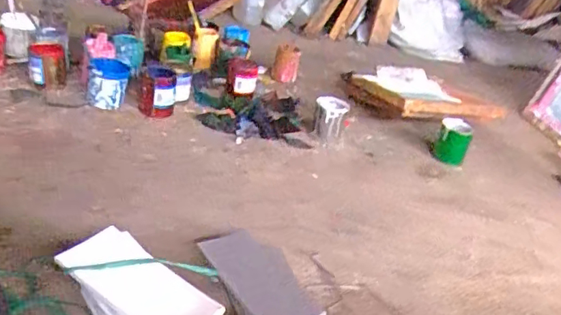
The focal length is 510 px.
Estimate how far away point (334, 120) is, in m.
1.627
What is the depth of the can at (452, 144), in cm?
165.4
